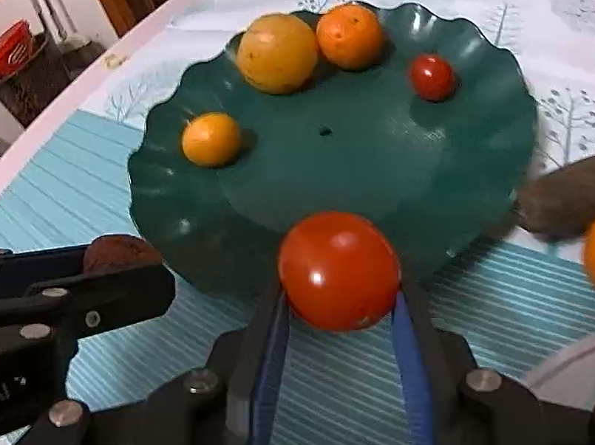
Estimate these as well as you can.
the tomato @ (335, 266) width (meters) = 0.032
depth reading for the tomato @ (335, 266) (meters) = 0.112
